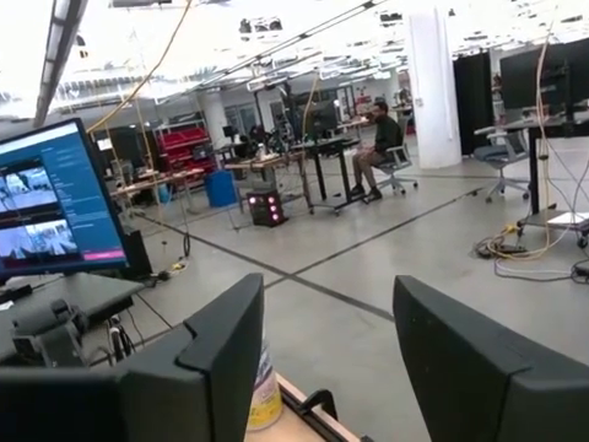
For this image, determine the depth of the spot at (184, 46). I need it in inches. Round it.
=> approximately 212 inches
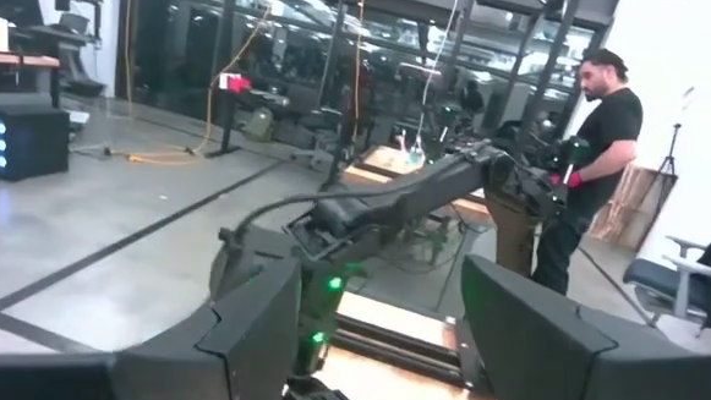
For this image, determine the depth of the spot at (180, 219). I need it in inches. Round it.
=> approximately 116 inches
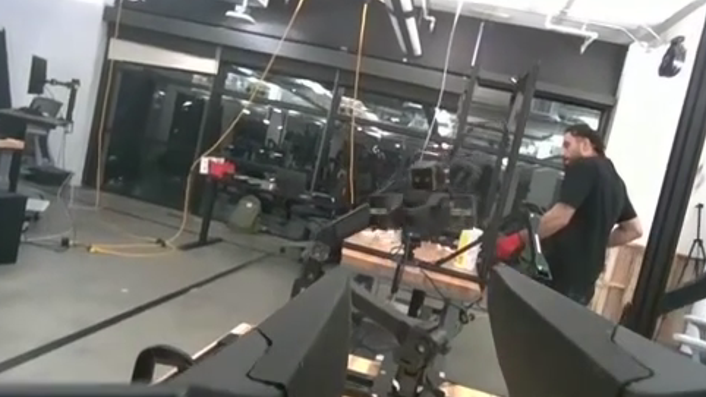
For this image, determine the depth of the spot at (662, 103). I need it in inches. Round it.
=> approximately 175 inches
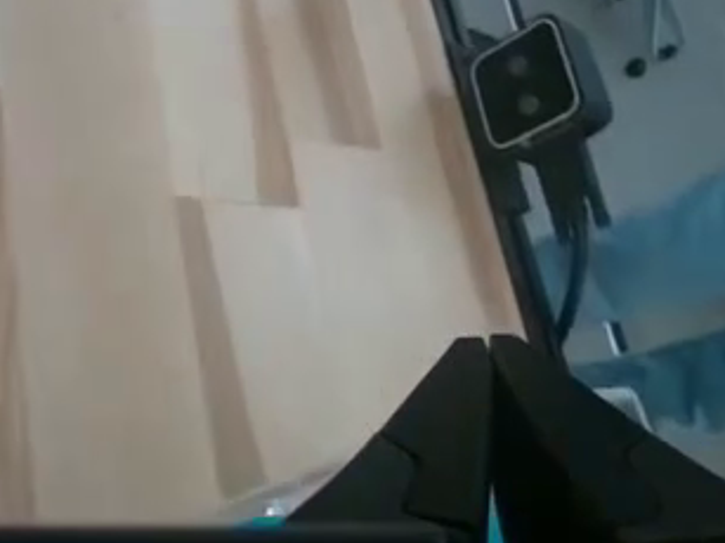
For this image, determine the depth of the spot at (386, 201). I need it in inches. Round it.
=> approximately 11 inches
